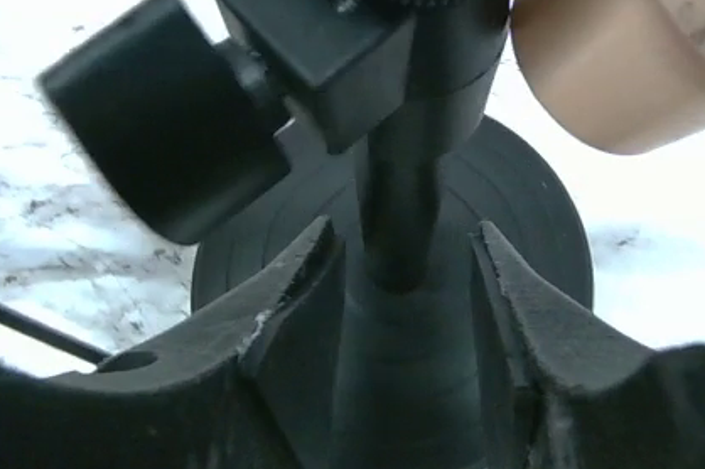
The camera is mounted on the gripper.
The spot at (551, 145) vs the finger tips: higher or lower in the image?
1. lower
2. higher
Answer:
2. higher
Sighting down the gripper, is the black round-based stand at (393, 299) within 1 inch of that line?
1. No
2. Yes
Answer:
1. No
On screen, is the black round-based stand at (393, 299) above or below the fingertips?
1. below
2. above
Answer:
1. below
